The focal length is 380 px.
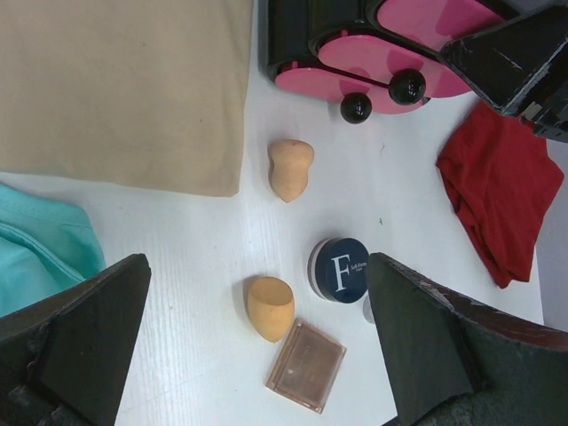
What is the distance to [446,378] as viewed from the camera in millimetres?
90

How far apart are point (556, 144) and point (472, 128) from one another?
0.271 metres

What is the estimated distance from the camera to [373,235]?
0.437 m

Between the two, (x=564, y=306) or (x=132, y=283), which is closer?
(x=132, y=283)

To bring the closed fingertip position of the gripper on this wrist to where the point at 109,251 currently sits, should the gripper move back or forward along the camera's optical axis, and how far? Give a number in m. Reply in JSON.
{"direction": "forward", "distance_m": 0.122}

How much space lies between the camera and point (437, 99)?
1.726 ft

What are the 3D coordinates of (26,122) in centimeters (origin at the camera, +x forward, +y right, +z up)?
(22.7, -16.0, 5.6)

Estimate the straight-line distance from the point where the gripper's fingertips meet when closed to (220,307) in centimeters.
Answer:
18.8

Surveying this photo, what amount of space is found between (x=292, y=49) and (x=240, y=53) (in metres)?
0.043

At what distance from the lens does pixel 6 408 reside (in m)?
0.062

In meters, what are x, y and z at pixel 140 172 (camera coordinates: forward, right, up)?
(0.275, -0.105, 0.030)

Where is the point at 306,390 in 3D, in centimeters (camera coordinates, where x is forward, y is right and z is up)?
(36.0, 2.1, -16.7)

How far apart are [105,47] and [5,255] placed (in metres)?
0.151

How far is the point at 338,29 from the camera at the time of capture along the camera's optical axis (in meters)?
0.276

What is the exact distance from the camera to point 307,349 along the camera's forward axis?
36.3 centimetres

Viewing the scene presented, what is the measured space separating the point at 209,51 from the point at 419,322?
0.882 feet

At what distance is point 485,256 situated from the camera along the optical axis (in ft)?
1.820

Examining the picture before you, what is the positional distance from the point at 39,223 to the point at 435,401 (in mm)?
249

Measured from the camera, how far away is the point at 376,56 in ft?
0.992

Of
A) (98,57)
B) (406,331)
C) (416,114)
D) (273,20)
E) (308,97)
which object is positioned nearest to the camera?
(406,331)

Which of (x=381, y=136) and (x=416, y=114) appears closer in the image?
(x=381, y=136)

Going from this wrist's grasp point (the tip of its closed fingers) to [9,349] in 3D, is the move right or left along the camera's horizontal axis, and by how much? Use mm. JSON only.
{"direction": "left", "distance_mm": 36}

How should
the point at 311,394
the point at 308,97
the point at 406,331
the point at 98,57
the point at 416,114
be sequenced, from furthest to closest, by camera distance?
1. the point at 416,114
2. the point at 308,97
3. the point at 311,394
4. the point at 98,57
5. the point at 406,331

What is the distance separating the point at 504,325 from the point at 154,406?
27.7 cm

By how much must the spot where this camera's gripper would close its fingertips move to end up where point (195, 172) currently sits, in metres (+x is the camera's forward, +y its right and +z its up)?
(0.150, -0.059, 0.051)

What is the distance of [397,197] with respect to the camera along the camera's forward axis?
0.465 meters

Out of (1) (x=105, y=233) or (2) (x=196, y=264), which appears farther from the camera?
(2) (x=196, y=264)
